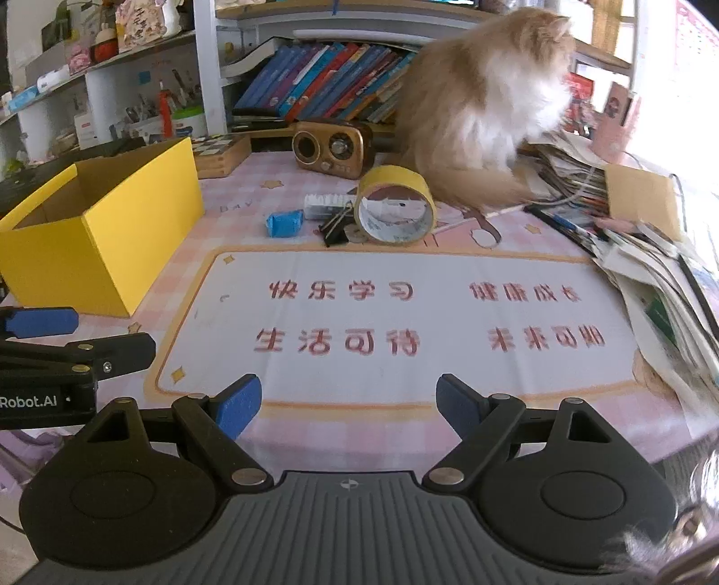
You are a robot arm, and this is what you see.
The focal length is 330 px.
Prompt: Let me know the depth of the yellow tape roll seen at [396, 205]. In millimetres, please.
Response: It's roughly 449 mm from the lens.

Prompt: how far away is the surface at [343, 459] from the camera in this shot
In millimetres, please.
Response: That's 200 mm.

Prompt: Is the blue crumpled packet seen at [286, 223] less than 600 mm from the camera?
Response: Yes.

